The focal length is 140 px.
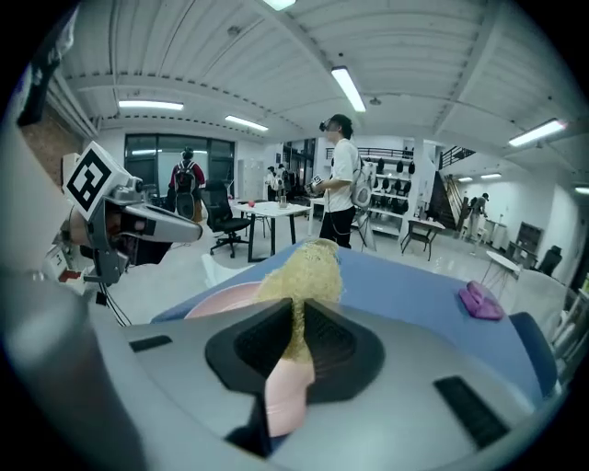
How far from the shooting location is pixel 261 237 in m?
2.51

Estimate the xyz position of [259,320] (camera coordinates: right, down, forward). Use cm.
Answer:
(-2.3, 5.2, 7.1)

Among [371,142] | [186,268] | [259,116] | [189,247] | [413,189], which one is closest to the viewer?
[186,268]

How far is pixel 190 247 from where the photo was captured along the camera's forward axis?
1.96m

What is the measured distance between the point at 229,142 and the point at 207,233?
3783 millimetres

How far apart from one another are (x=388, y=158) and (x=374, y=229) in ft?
5.40

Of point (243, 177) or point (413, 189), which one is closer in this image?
point (413, 189)

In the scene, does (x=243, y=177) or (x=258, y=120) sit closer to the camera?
(x=258, y=120)

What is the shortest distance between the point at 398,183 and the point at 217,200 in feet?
11.41

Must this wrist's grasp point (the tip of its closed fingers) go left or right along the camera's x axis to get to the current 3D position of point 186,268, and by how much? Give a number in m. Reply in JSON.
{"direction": "left", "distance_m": 1.479}

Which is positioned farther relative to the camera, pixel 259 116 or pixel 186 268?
pixel 259 116

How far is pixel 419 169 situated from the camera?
229.0 cm

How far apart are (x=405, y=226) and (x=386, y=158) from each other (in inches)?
61.24

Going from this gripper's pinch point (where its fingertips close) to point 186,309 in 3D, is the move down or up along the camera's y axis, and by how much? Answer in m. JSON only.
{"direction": "down", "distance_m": 0.105}

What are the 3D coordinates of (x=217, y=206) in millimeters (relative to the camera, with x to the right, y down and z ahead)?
(-1232, -369, 1904)

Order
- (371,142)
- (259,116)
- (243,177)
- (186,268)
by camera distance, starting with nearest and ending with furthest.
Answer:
1. (186,268)
2. (259,116)
3. (371,142)
4. (243,177)

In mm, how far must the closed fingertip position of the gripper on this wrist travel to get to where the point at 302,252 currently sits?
41

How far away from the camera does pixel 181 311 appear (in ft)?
0.66

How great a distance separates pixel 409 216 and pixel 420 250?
2.585 feet

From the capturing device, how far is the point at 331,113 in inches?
104.22

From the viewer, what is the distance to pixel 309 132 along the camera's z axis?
13.184 feet

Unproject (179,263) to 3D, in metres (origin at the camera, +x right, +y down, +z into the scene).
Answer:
(-1.681, 0.460, 1.555)

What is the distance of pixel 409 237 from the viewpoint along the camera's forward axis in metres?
2.17

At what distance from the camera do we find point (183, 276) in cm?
135.5

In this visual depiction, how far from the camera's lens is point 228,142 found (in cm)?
423.1

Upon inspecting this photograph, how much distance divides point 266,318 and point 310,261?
0.207ft

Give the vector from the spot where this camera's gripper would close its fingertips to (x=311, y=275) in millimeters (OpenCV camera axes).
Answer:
(18, -13, 12)
